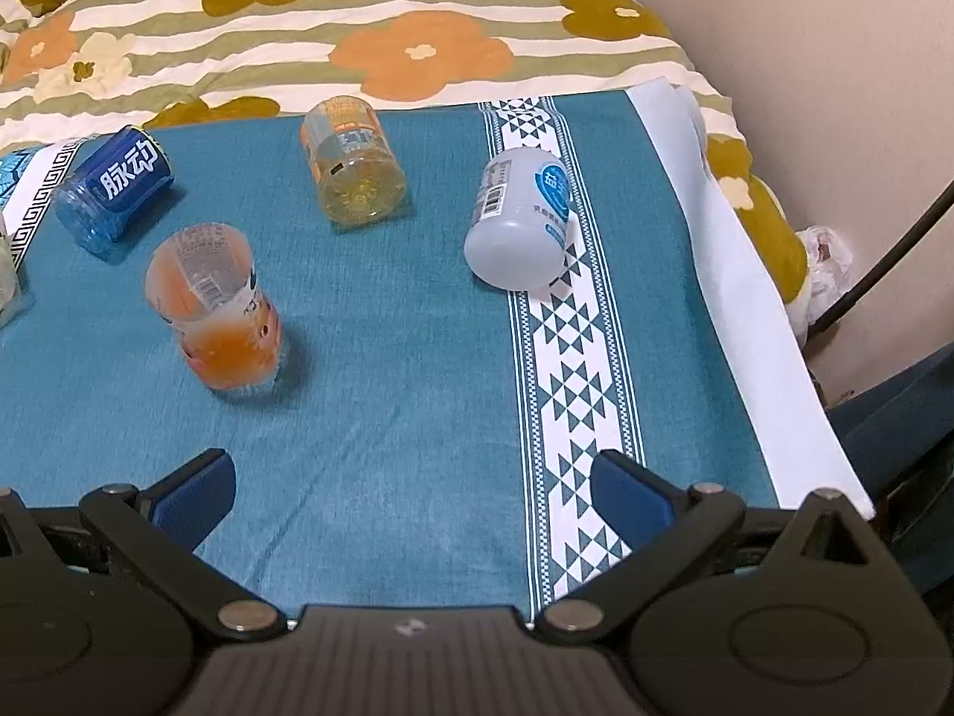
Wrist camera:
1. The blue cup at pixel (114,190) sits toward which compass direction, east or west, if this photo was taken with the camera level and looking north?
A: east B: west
B
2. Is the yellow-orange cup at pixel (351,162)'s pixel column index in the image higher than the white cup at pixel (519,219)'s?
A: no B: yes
A
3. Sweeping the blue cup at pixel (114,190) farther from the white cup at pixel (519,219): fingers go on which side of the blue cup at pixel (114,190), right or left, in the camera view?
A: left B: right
B
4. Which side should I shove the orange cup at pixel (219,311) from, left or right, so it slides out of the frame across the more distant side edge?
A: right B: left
B
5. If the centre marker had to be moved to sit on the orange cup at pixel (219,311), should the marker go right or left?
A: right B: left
B
